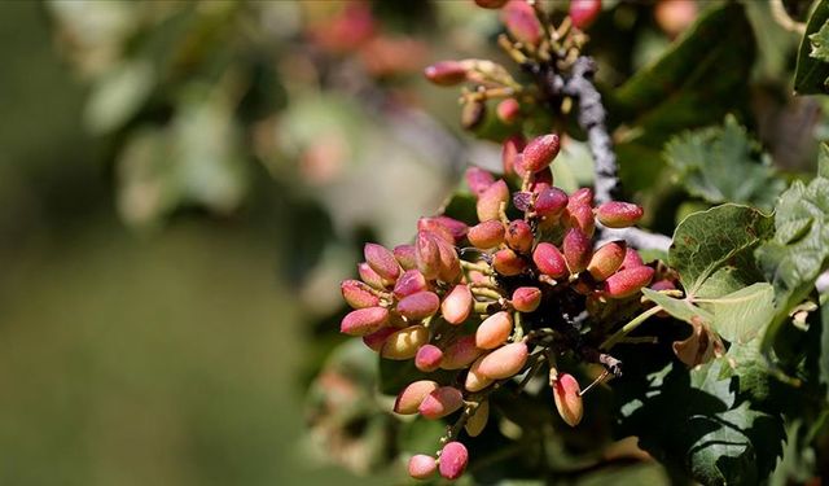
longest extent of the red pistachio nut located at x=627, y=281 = 0.8 inches
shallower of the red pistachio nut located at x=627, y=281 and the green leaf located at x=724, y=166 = The red pistachio nut
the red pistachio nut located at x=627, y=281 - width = 0.4 inches
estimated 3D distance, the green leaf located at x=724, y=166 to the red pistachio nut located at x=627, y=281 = 6.2 inches
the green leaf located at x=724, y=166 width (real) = 1.4 inches
